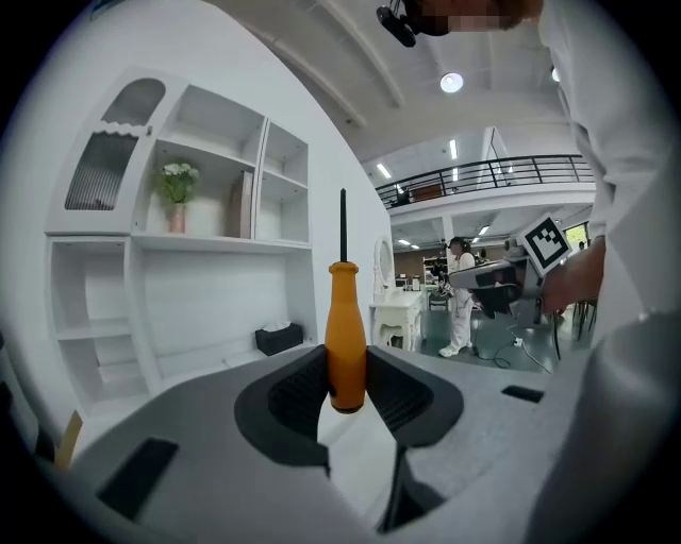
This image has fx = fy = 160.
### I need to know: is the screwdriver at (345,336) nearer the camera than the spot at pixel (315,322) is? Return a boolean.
true

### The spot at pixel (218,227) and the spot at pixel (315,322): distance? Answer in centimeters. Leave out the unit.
63.8

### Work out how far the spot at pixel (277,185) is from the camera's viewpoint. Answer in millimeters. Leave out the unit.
689

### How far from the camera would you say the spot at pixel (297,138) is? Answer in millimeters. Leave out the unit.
707

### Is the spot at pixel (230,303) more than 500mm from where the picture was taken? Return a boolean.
true

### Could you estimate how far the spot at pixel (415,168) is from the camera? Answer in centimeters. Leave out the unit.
496.2

